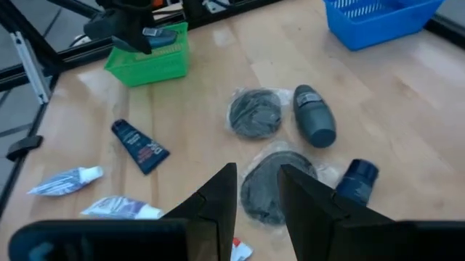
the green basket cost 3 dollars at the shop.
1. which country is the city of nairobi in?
nairobi is in kenya.
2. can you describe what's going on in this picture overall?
it's a light wooden table with a bunch of small items scattered on it, like tubes, dark bottles and flat dark things in clear plastic. there's a green basket and a blue basket towards the back. black gripper parts show along the bottom edge.
3. Where is the dark tube at (139, 147) left-right relative to the gripper fingers, and how far?
148mm to the left to line up with the dark tube at (139, 147).
4. I want to know how far the dark tube at (139, 147) is from the camera.
Around 343mm.
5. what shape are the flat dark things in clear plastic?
roughly round
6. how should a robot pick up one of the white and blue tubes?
grip it gently around the body so it doesn't get squeezed too hard.
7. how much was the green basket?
it was 3 dollars.
